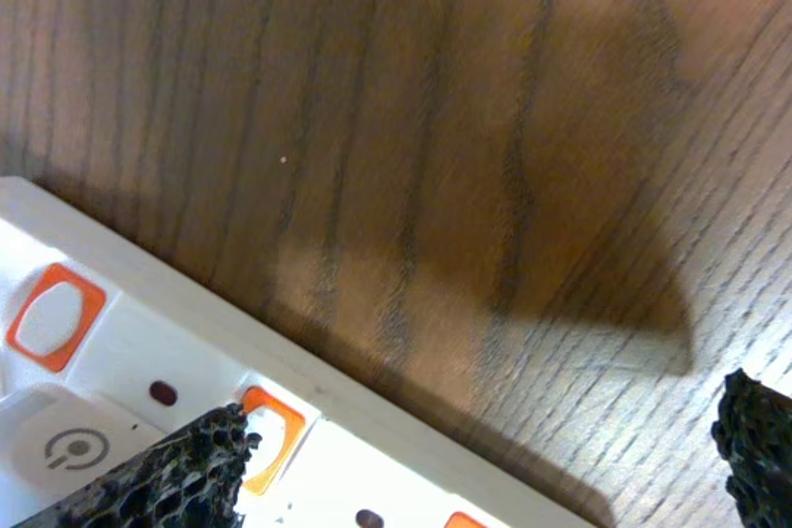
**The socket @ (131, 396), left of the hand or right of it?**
Left, as far as I can tell.

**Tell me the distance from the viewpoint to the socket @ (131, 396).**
I'd say 106 mm.

